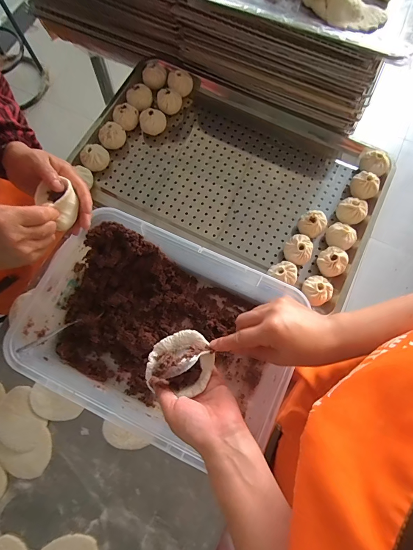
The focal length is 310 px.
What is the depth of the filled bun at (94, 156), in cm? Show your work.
Edges: (79, 158), (110, 158)
Physical size ≈ 6.1 cm
Size in the image = 110 - 79 = 31 px
Depth = focal length × physical size / size in the image = 310 × 6.1 / 31 = 61.0 cm
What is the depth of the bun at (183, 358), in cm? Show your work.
Edges: (146, 363), (214, 363)
Physical size ≈ 8.2 cm
Size in the image = 214 - 146 = 68 px
Depth = focal length × physical size / size in the image = 310 × 8.2 / 68 = 37.4 cm
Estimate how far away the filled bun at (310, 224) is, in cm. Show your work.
Edges: (296, 224), (327, 224)
Physical size ≈ 5.7 cm
Size in the image = 327 - 296 = 31 px
Depth = focal length × physical size / size in the image = 310 × 5.7 / 31 = 57.0 cm
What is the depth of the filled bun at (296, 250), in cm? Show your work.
Edges: (298, 233), (298, 266)
Physical size ≈ 6.0 cm
Size in the image = 266 - 233 = 33 px
Depth = focal length × physical size / size in the image = 310 × 6.0 / 33 = 56.4 cm
